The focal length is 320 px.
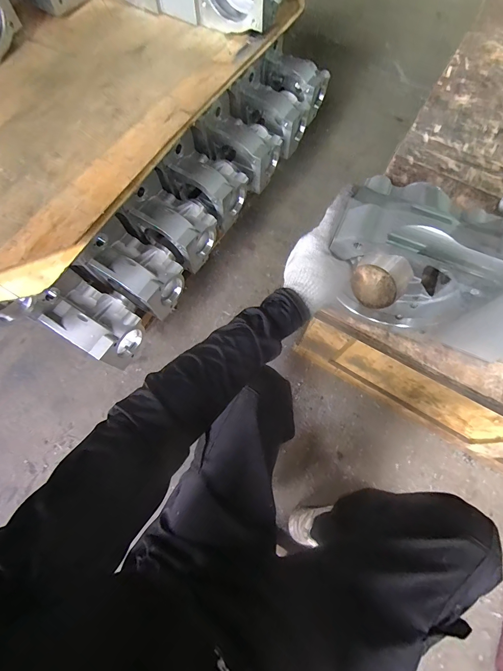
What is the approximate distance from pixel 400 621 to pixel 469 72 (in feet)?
3.261

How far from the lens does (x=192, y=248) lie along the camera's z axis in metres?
0.802

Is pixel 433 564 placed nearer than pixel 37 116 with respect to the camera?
Yes

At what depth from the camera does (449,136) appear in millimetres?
627

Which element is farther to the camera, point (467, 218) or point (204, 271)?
point (204, 271)

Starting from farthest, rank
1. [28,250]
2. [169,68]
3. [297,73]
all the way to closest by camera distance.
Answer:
[297,73], [169,68], [28,250]

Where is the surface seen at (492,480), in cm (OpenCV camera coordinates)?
(65.2, 39.1, 87.7)

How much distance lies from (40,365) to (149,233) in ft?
1.869

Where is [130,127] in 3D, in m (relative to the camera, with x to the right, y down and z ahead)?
(-0.230, -0.396, 0.619)

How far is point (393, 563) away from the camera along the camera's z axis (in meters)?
0.463

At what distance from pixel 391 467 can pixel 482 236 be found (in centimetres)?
73.1

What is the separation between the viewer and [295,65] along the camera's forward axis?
951mm

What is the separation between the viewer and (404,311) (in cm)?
49.6

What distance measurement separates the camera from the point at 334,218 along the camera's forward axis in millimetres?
396

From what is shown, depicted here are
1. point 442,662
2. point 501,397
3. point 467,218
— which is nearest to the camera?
point 467,218

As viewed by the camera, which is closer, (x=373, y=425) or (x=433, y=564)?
(x=433, y=564)

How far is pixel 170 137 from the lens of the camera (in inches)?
24.17

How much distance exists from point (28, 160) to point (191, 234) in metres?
0.336

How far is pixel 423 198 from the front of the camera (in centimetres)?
40.9

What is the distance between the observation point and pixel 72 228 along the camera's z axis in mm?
560

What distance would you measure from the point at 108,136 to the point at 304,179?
0.803 meters

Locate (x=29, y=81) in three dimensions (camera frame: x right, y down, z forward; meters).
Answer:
(-0.453, -0.516, 0.661)

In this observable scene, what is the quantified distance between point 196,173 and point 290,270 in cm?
55.3
